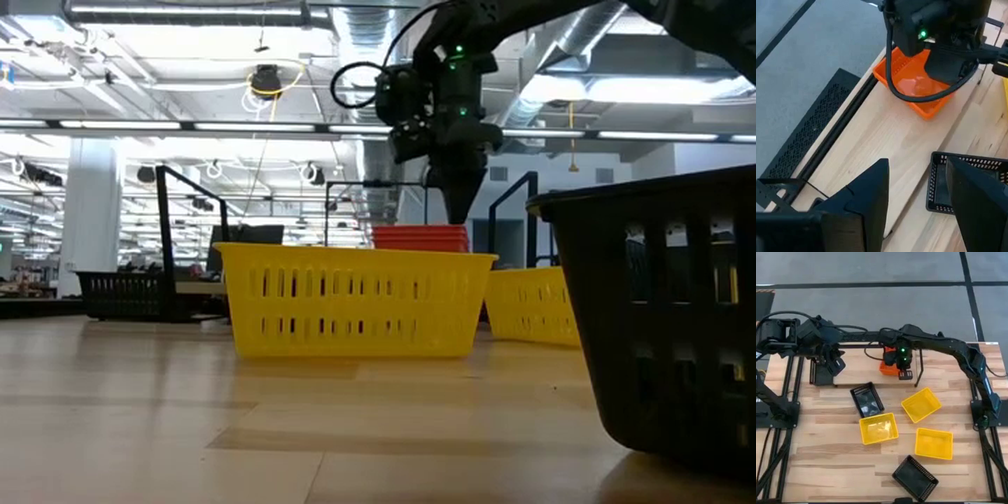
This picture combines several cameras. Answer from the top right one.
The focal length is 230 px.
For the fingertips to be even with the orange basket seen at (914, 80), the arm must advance 42.1 cm.
